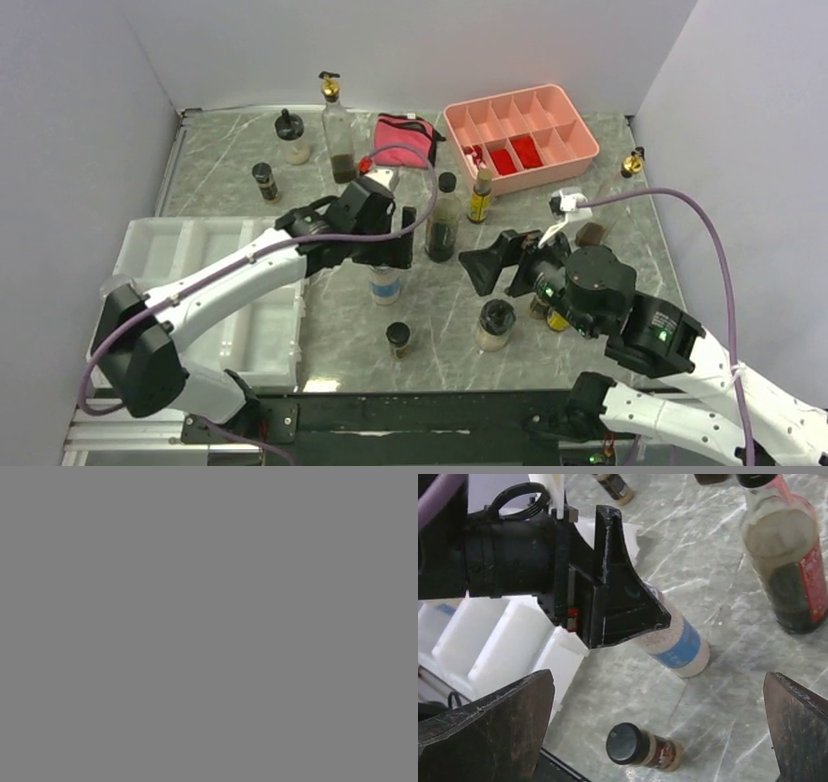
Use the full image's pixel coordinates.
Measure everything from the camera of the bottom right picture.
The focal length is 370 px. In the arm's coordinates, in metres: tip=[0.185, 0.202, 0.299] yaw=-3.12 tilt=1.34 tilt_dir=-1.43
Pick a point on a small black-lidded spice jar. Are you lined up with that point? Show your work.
Small black-lidded spice jar: at (641, 747)
Where the gripper would land if lowered straight down: (789, 760)
Error right in the image ≈ -0.122 m
Error up in the image ≈ 0.008 m
Image right, in the arm's axes = (cos(yaw), sin(yaw)) = (cos(-3.12), sin(-3.12)) = (-1.000, -0.022)
Image up, in the arm's axes = (-sin(yaw), cos(yaw)) = (0.022, -1.000)
Move = error right * image right + error up * image up = -0.122 * (-1.000, -0.022) + 0.008 * (0.022, -1.000) = (0.122, -0.005) m
Target = tip + move = (0.185, 0.202) + (0.122, -0.005) = (0.307, 0.197) m
Distance to move = sqrt(0.122^2 + (-0.005)^2) = 0.122 m
Lined up (within 0.02 m)? 0.122 >= 0.02, so no
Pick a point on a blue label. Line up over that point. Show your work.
Blue label: at (681, 648)
Where the gripper would land if lowered straight down: (789, 760)
Error right in the image ≈ -0.090 m
Error up in the image ≈ 0.115 m
Image right, in the arm's axes = (cos(yaw), sin(yaw)) = (cos(-3.12), sin(-3.12)) = (-1.000, -0.022)
Image up, in the arm's axes = (-sin(yaw), cos(yaw)) = (0.022, -1.000)
Move = error right * image right + error up * image up = -0.090 * (-1.000, -0.022) + 0.115 * (0.022, -1.000) = (0.093, -0.113) m
Target = tip + move = (0.185, 0.202) + (0.093, -0.113) = (0.278, 0.089) m
Distance to move = sqrt(0.093^2 + (-0.113)^2) = 0.146 m
Lined up before the move (within 0.02 m)? 0.146 >= 0.02, so no
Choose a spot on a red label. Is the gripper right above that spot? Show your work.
Red label: at (814, 587)
Where the gripper would land if lowered straight down: (789, 760)
Error right in the image ≈ 0.057 m
Error up in the image ≈ 0.144 m
Image right, in the arm's axes = (cos(yaw), sin(yaw)) = (cos(-3.12), sin(-3.12)) = (-1.000, -0.022)
Image up, in the arm's axes = (-sin(yaw), cos(yaw)) = (0.022, -1.000)
Move = error right * image right + error up * image up = 0.057 * (-1.000, -0.022) + 0.144 * (0.022, -1.000) = (-0.054, -0.145) m
Target = tip + move = (0.185, 0.202) + (-0.054, -0.145) = (0.131, 0.057) m
Distance to move = sqrt((-0.054)^2 + (-0.145)^2) = 0.155 m
Lined up (within 0.02 m)? 0.155 >= 0.02, so no
